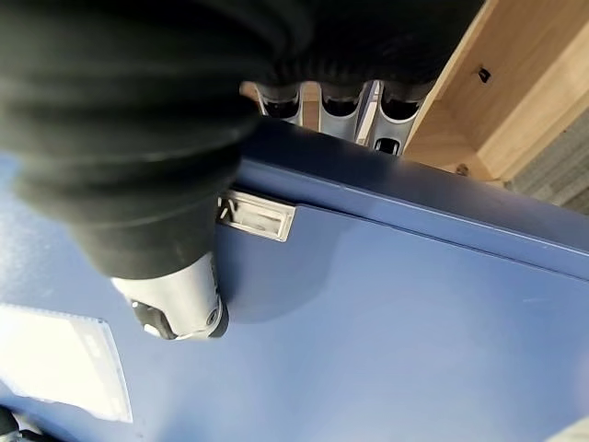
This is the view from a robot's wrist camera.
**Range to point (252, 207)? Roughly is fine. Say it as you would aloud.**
eighty-eight millimetres

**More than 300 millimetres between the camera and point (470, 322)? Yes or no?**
no

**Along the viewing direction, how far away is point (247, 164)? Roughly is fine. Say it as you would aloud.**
eighty-one millimetres

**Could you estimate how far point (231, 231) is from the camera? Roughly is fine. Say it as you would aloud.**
ninety-seven millimetres

